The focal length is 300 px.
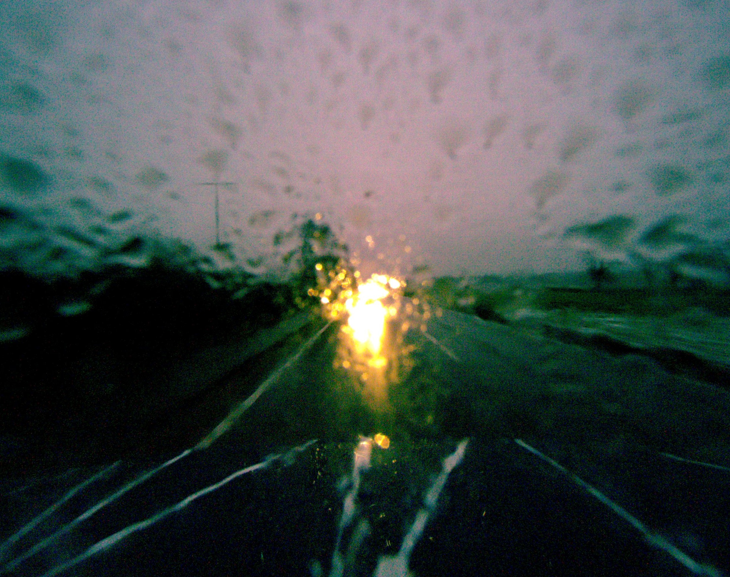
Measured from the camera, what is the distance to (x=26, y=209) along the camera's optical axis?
2558 centimetres

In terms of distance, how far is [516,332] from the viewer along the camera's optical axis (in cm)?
1095

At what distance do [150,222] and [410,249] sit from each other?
46.1 meters

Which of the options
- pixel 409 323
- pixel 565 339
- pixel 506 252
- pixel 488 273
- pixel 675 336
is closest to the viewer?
pixel 506 252

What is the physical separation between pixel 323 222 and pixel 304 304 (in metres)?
29.2

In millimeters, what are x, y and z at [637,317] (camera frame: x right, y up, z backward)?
(19973, -2115, -21665)

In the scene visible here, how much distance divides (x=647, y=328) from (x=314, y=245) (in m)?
49.7

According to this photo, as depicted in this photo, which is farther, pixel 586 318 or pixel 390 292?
pixel 390 292

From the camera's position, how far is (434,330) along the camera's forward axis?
10.9 metres

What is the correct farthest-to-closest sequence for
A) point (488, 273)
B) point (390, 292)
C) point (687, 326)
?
1. point (390, 292)
2. point (687, 326)
3. point (488, 273)

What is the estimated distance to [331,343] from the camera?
8769mm

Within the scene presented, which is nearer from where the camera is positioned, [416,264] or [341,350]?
[416,264]

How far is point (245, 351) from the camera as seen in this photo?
29.5 ft

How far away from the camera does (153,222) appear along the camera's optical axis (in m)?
38.3

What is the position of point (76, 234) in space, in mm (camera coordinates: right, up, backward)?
(-26688, 4955, -27637)

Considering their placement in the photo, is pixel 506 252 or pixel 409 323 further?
pixel 409 323

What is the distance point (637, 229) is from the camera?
179cm

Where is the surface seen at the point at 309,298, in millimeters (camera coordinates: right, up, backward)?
(-6389, -1196, -34248)

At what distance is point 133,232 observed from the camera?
9329mm

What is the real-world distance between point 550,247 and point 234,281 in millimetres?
14882

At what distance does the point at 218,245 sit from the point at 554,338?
39556 mm

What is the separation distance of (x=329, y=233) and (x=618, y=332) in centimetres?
4716

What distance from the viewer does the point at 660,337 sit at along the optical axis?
14380mm
